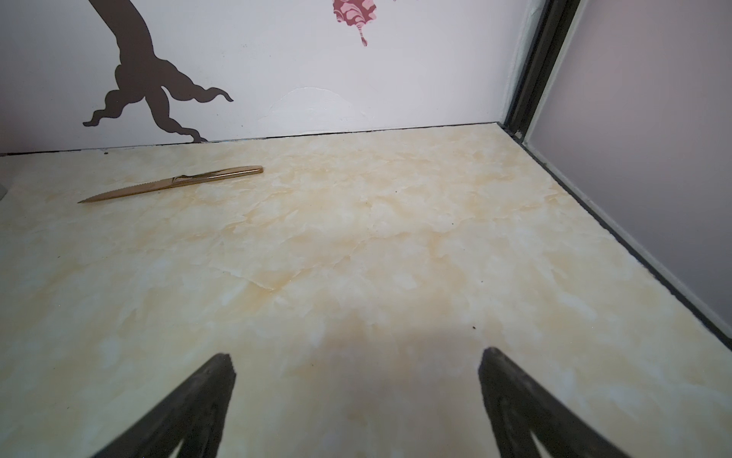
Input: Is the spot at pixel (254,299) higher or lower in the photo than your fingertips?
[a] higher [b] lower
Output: [a]
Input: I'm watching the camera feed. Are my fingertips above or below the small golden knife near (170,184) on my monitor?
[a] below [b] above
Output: [a]
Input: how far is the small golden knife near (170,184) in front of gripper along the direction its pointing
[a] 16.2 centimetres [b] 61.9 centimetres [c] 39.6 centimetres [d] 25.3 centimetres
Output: [d]
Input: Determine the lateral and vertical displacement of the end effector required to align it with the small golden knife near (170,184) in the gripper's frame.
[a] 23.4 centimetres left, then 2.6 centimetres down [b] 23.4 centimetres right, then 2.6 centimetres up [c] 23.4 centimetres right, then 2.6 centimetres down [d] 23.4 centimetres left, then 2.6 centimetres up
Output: [a]
